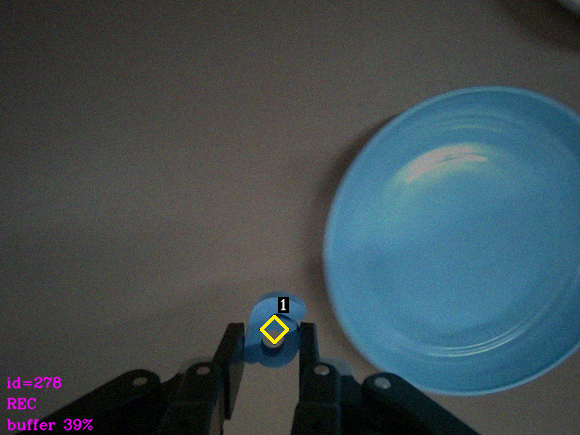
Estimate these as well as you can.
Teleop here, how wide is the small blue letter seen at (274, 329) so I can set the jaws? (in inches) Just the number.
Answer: 0.9
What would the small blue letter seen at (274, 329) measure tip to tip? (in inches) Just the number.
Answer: 1.3
